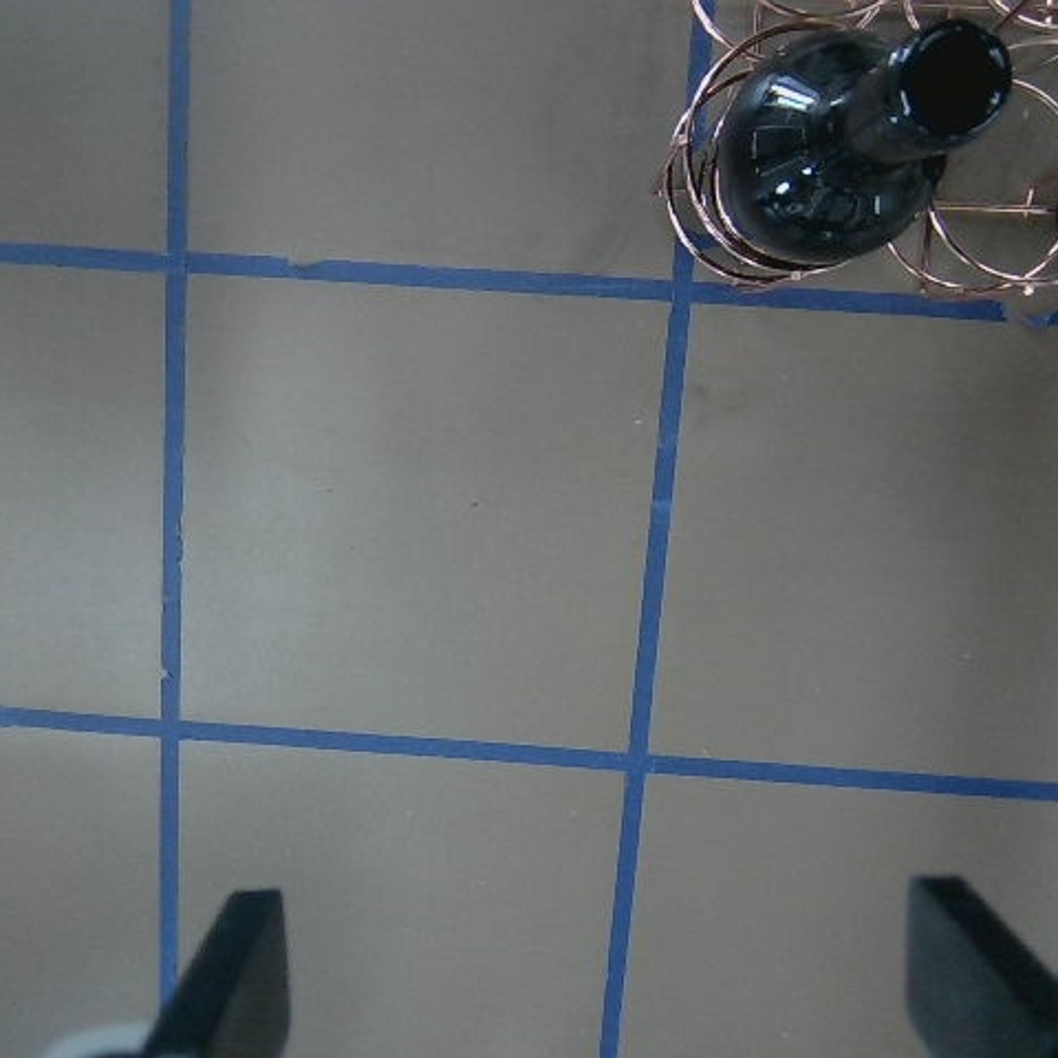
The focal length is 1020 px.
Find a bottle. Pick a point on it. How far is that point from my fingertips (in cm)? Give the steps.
Where the fingertips would meet: at (591, 905), depth ≈ 16.0 cm
Bottle: at (840, 131), depth ≈ 27.7 cm
Ahead = object depth - fingertip depth = 27.7 - 16.0 = 11.7 cm
Right of the fingertips ≈ 7.6 cm
Down from the fingertips ≈ -16.7 cm
Total distance = sqrt(ahead^2 + right^2 + down^2) = sqrt(11.7^2 + 7.6^2 + (-16.7)^2) = 21.8 cm
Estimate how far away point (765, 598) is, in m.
0.513
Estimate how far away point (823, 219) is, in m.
0.317
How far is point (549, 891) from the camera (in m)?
0.545
